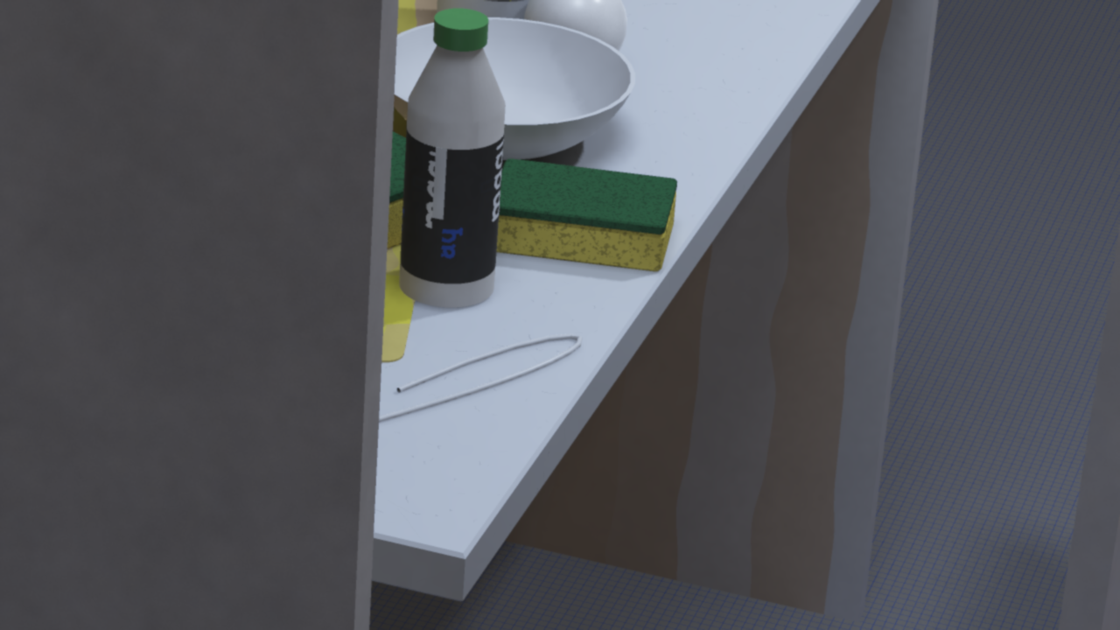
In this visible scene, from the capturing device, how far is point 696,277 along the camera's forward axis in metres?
2.873

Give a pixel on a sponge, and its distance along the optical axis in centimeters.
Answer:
(585, 214), 208.9 centimeters

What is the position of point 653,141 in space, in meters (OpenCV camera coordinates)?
(0.058, -0.109, 2.258)

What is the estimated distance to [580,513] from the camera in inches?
118.29

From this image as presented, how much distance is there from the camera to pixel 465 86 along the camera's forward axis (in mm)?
1985

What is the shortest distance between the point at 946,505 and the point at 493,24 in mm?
989

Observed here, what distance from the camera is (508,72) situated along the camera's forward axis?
2294 millimetres

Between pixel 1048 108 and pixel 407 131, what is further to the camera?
pixel 1048 108

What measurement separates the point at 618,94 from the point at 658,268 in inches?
7.14

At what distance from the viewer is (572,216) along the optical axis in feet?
6.849

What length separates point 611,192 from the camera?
6.949 feet

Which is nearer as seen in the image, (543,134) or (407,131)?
(407,131)

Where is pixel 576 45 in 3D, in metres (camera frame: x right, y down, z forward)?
(0.010, -0.171, 2.286)

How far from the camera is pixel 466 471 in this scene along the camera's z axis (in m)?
1.881

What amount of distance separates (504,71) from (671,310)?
0.630 metres

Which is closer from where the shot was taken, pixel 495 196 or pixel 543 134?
pixel 495 196

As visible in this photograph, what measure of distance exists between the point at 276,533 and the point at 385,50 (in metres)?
0.243

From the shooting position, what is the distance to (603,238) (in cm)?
209.1
